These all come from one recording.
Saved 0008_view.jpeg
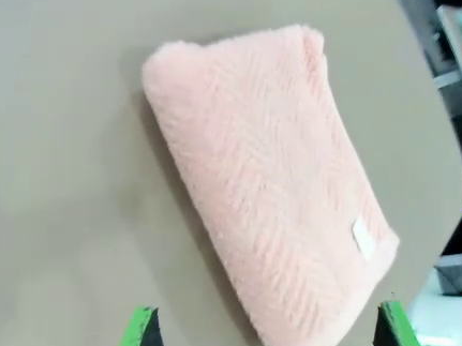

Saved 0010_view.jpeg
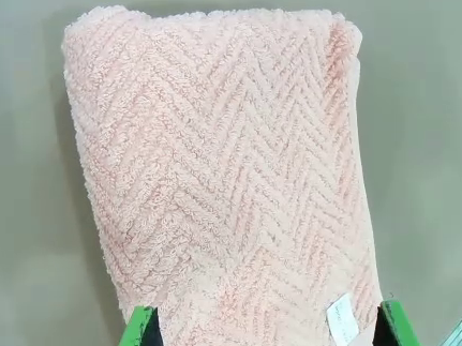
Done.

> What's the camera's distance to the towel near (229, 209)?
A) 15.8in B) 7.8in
B
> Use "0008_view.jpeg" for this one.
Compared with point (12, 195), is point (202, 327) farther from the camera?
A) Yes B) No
A
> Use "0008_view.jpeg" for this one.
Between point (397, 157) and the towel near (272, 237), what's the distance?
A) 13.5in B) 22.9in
A
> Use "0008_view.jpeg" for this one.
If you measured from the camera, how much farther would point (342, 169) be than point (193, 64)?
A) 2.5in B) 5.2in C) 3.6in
C
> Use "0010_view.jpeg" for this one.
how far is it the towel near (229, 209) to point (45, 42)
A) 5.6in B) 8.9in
A
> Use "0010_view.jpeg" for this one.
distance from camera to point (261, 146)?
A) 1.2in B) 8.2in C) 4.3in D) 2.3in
B
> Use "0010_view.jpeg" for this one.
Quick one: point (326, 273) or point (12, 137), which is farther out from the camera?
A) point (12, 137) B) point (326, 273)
B
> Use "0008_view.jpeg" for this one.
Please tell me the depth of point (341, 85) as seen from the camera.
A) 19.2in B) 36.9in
A
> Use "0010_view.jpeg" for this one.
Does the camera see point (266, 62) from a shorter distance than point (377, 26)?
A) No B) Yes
B
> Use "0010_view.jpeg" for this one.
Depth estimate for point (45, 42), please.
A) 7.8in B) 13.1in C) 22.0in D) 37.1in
A
